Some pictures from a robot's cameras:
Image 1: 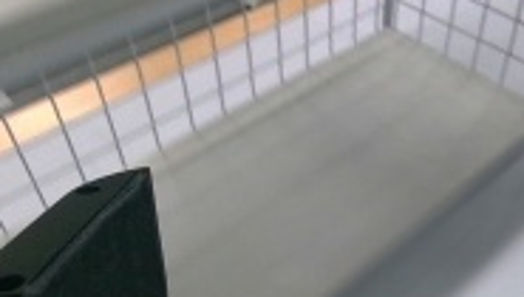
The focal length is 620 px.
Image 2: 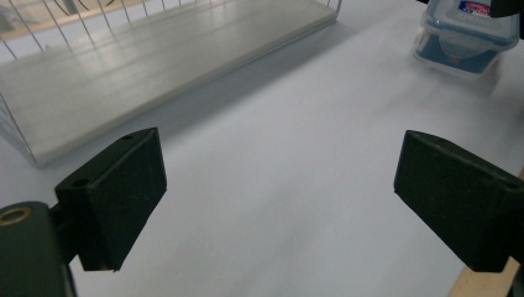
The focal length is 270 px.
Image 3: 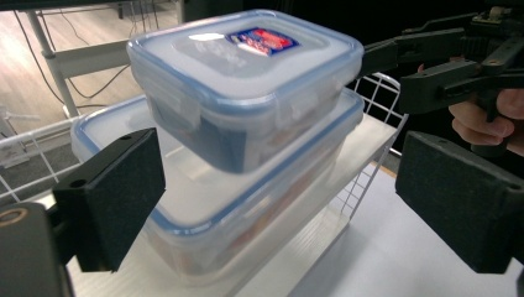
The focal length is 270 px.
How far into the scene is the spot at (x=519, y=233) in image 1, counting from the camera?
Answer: 343 mm
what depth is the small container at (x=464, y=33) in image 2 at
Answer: 289 mm
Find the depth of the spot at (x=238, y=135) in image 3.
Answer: 116 mm
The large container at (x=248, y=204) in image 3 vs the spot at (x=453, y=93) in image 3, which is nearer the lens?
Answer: the large container at (x=248, y=204) in image 3
